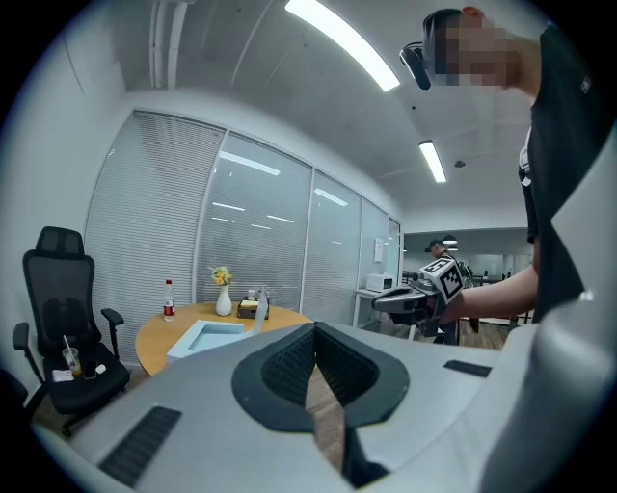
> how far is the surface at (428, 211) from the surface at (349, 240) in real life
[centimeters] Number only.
268.1
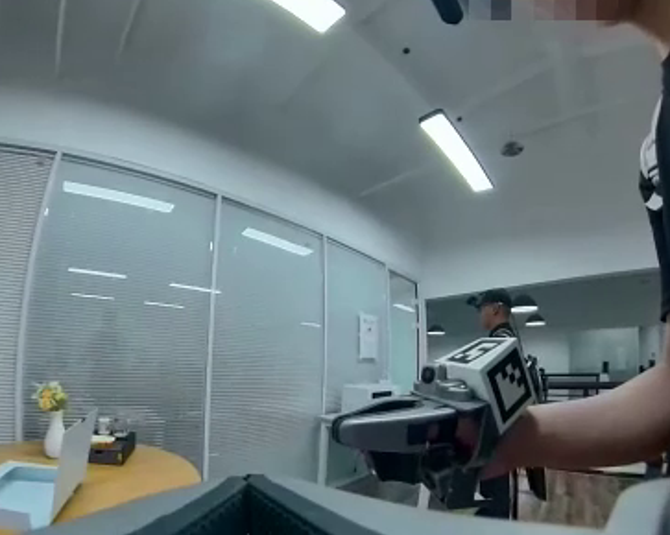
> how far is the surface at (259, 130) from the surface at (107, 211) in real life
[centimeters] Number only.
157.9
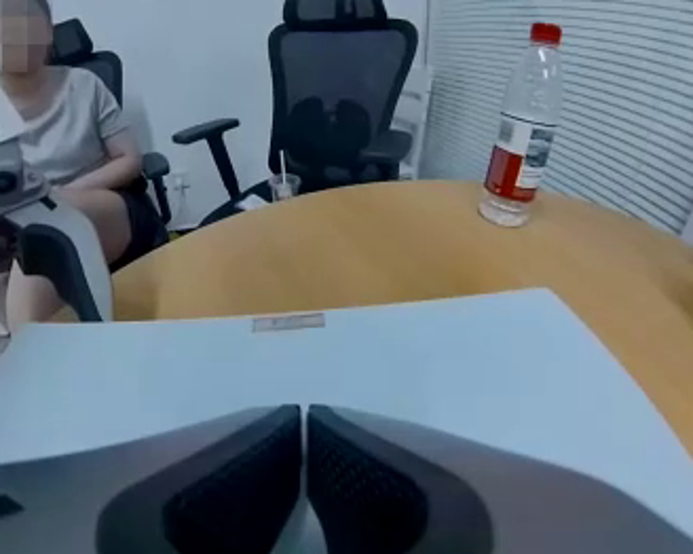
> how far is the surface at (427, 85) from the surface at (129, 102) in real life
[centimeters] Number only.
129.1
